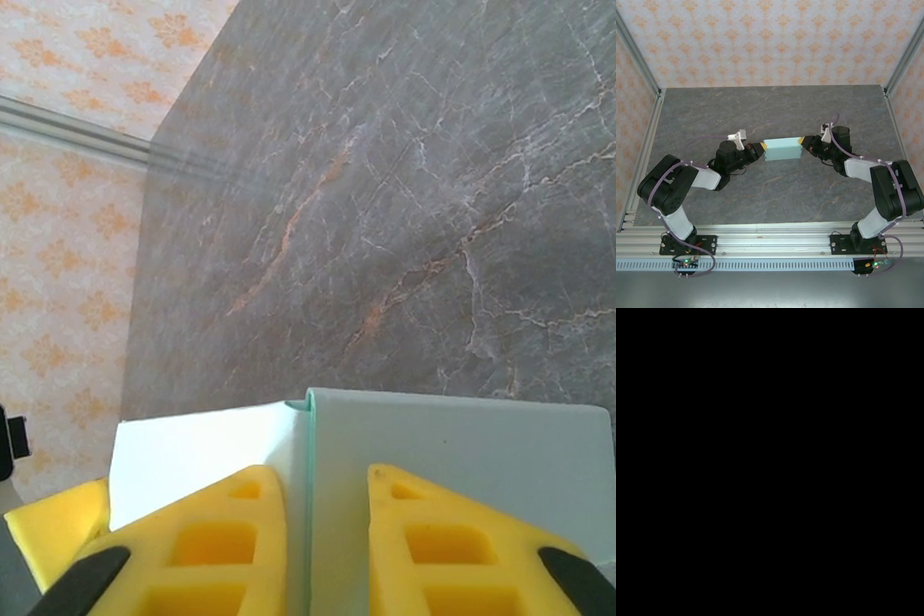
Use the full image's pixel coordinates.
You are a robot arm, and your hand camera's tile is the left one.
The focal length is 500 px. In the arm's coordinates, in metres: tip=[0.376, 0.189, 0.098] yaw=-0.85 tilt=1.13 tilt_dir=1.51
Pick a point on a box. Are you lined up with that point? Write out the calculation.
Box: pixel (470, 463)
Going straight down, the gripper lands at: (457, 481)
Error right in the image ≈ 0.003 m
Error up in the image ≈ 0.004 m
Image right, in the arm's axes = (cos(yaw), sin(yaw)) = (cos(-0.85), sin(-0.85)) = (0.660, -0.751)
Image up, in the arm's axes = (-sin(yaw), cos(yaw)) = (0.751, 0.660)
Move = error right * image right + error up * image up = 0.003 * (0.660, -0.751) + 0.004 * (0.751, 0.660) = (0.005, 0.000) m
New position = tip + move = (0.376, 0.189) + (0.005, 0.000) = (0.381, 0.189) m
Length of the move = sqrt(0.005^2 + 0.000^2) = 0.005 m
Lined up (within 0.02 m)? 0.005 < 0.02, so yes
